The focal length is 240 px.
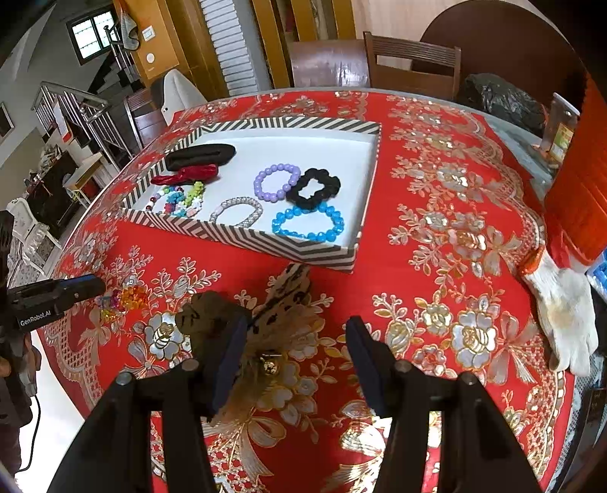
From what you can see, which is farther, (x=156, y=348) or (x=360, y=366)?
(x=156, y=348)

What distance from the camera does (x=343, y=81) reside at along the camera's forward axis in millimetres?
818

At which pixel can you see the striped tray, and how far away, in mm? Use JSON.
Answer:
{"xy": [243, 238], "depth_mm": 210}

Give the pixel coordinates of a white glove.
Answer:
(564,308)

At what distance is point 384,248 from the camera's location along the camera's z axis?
20.8 cm

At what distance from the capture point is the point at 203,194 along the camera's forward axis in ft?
0.968

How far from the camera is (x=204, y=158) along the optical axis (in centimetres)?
31.1

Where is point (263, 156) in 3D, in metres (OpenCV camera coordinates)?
(-0.058, -0.134, 0.326)

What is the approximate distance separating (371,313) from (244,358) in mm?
102

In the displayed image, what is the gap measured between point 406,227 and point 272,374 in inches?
7.17

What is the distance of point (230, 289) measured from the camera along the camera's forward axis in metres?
0.204

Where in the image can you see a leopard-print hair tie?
(289,301)

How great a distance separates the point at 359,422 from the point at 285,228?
18.5cm

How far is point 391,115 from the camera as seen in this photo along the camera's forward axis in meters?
0.385

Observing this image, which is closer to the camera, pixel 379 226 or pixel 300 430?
pixel 300 430

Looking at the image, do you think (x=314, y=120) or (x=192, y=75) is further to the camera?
(x=192, y=75)

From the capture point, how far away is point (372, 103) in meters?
0.428

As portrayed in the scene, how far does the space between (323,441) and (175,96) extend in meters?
1.205

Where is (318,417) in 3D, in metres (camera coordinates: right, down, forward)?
(0.012, 0.118, 0.131)

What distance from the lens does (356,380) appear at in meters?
0.144
